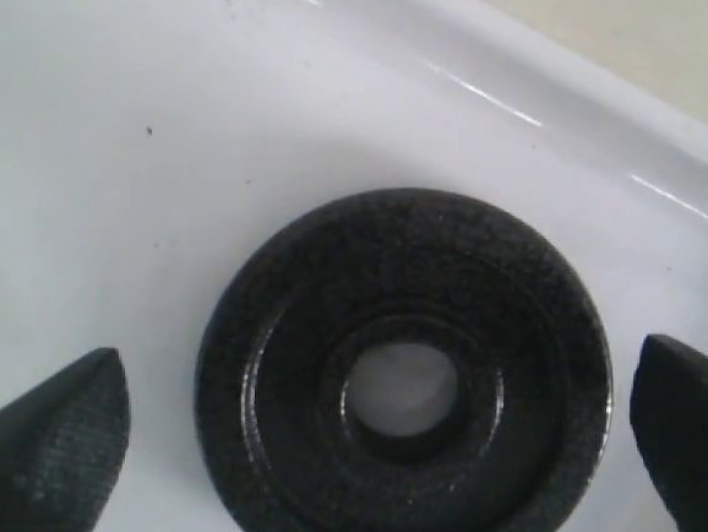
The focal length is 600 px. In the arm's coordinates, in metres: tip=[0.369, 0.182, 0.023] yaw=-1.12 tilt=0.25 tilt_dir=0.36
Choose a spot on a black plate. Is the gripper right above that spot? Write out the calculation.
Black plate: at (404, 375)
Going straight down, the gripper lands at: (384, 351)
Gap right in the picture ≈ 0.005 m
Gap up in the picture ≈ -0.006 m
Picture right, in the arm's axes = (cos(yaw), sin(yaw)) = (cos(-1.12), sin(-1.12)) = (0.436, -0.900)
Picture up, in the arm's axes = (-sin(yaw), cos(yaw)) = (0.900, 0.436)
Move = gap right · picture right + gap up · picture up = 0.005 · (0.436, -0.900) + (-0.006) · (0.900, 0.436) = (-0.003, -0.007) m
Goal = tip + move = (0.369, 0.182) + (-0.003, -0.007) = (0.366, 0.175) m
Distance to move = √((-0.003)² + (-0.007)²) = 0.008 m
Lined up (within 0.02 m)? 0.008 < 0.02, so yes
